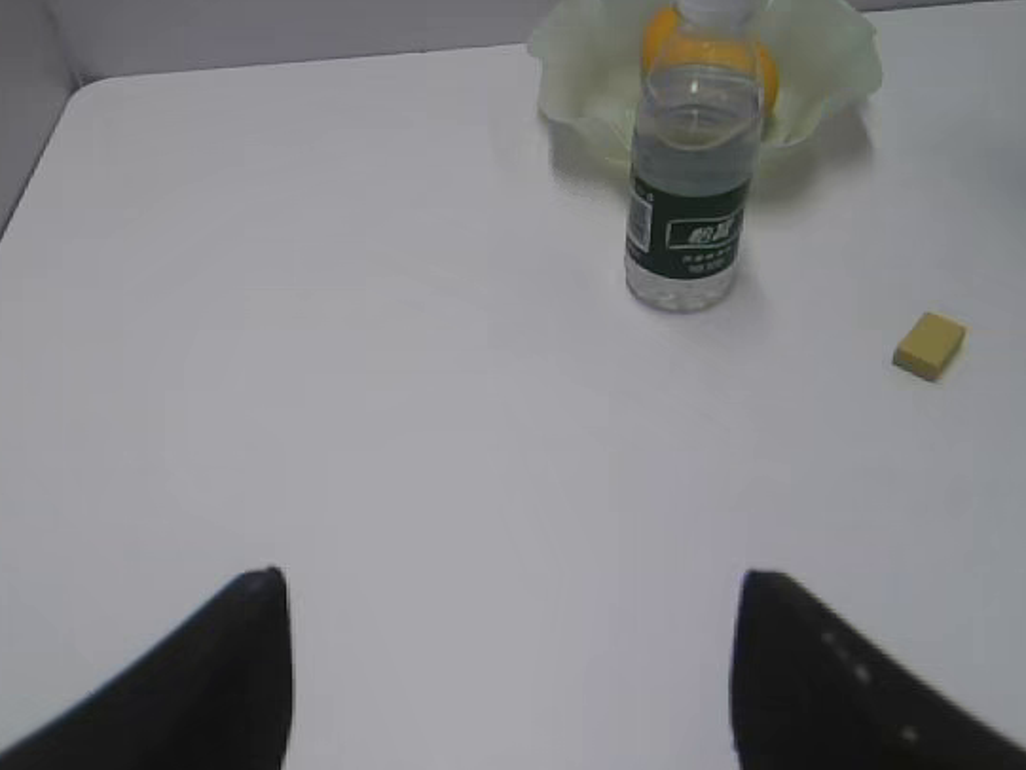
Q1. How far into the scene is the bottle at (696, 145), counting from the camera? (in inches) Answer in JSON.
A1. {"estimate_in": 16.6}

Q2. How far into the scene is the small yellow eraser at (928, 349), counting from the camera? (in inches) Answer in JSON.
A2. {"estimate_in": 17.7}

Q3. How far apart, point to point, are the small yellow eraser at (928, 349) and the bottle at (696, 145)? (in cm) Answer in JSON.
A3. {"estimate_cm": 15.1}

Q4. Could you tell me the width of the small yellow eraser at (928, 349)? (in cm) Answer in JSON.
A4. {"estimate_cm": 2.2}

